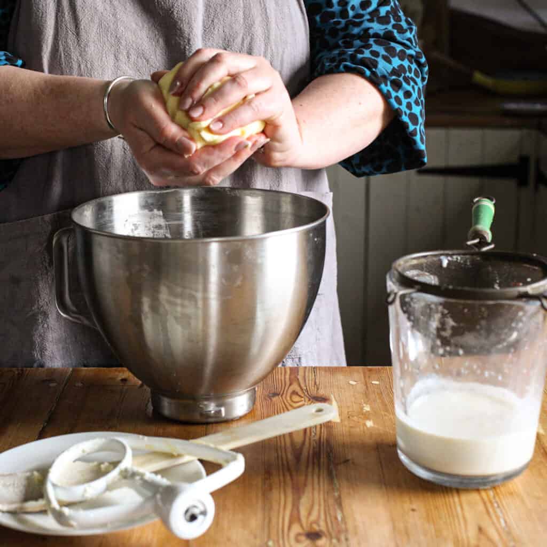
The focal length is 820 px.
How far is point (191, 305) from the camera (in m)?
0.758
